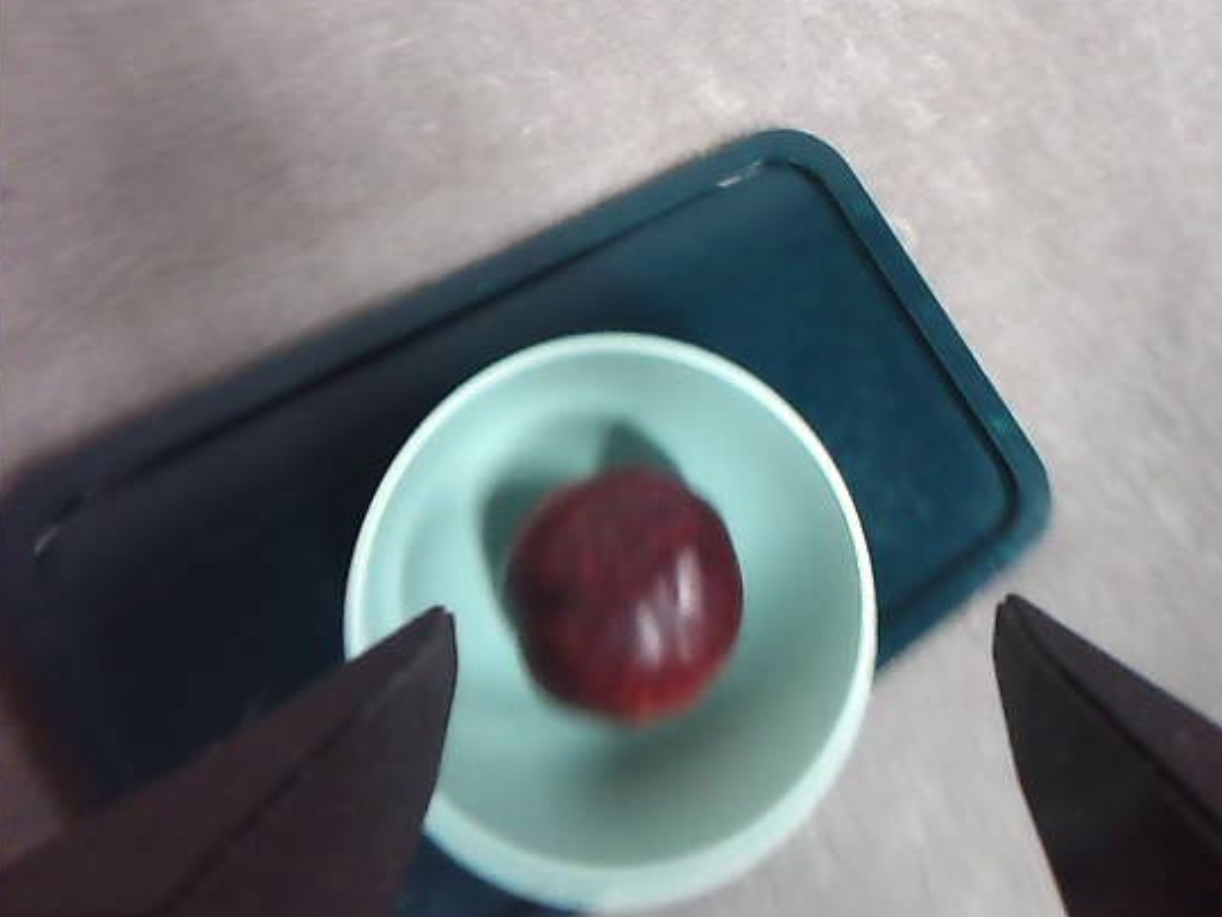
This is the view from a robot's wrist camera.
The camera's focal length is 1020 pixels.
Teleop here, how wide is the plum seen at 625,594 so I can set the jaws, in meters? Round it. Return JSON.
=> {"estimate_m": 0.05}
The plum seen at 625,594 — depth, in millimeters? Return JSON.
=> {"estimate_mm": 237}
